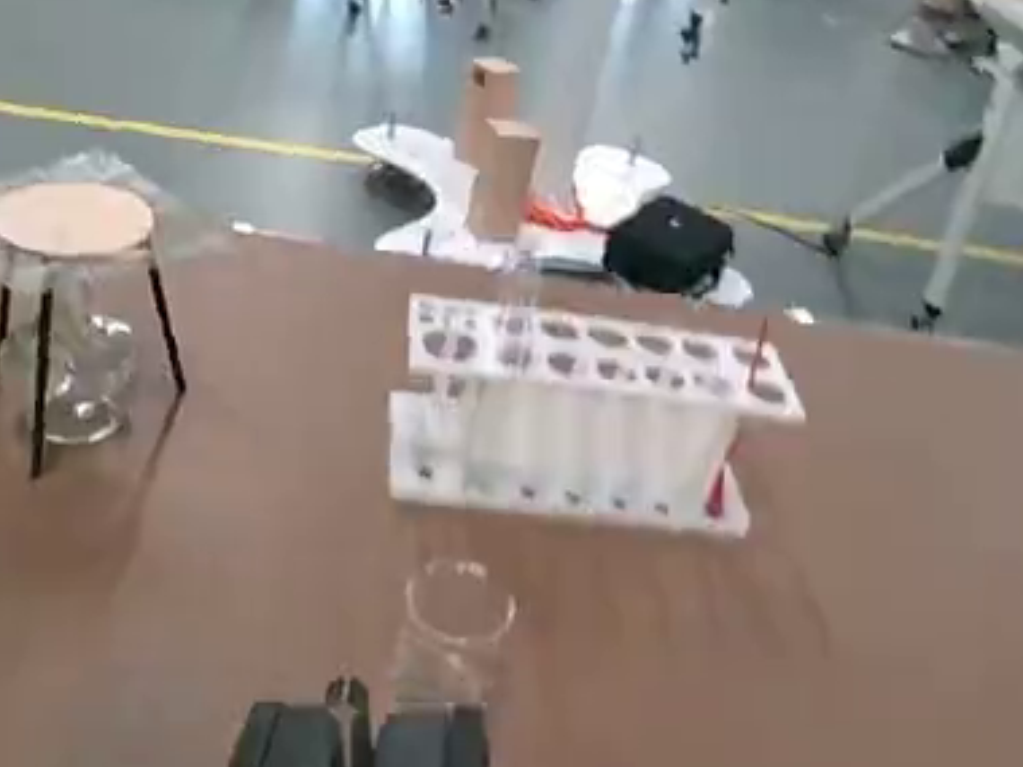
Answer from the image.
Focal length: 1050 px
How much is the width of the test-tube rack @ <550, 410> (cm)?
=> About 11.8 cm across.
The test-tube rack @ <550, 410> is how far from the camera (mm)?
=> Looks like 579 mm.
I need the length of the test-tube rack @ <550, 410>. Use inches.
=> Roughly 8.5 in at its longest.
